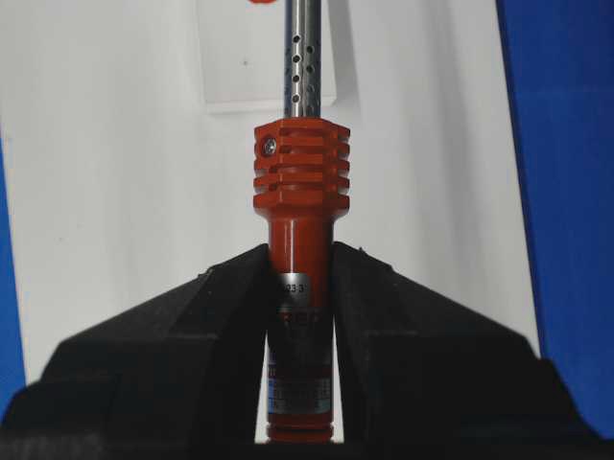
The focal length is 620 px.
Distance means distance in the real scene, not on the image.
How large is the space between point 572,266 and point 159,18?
0.734 ft

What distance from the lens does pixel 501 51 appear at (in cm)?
29.0

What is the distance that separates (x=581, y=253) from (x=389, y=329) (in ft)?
0.83

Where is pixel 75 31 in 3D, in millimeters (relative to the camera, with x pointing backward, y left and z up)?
(-263, 96, 88)

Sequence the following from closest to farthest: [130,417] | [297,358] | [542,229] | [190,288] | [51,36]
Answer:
[130,417]
[190,288]
[297,358]
[51,36]
[542,229]

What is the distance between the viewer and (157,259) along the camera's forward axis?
26.0 cm

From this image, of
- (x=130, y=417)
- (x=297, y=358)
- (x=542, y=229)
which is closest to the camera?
(x=130, y=417)

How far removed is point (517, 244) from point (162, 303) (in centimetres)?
22.0

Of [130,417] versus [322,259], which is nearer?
[130,417]

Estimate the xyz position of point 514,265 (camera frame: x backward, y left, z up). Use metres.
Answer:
(-0.282, -0.096, -0.012)

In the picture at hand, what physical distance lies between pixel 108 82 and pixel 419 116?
13.6 cm

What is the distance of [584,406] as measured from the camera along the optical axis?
0.966 feet

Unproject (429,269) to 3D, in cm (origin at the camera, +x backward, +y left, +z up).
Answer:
(-27.6, -5.6, -1.4)

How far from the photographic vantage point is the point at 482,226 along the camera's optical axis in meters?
0.28

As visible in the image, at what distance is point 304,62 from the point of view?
15.5cm

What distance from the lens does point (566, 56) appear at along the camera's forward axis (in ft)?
1.01

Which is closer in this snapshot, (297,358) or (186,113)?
(297,358)

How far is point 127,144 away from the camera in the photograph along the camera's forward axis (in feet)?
0.86

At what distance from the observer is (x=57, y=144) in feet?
0.85

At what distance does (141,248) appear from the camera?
25.9 centimetres

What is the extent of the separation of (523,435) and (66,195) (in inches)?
9.02

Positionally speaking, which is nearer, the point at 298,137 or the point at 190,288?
the point at 190,288

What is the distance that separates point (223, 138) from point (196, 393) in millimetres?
208
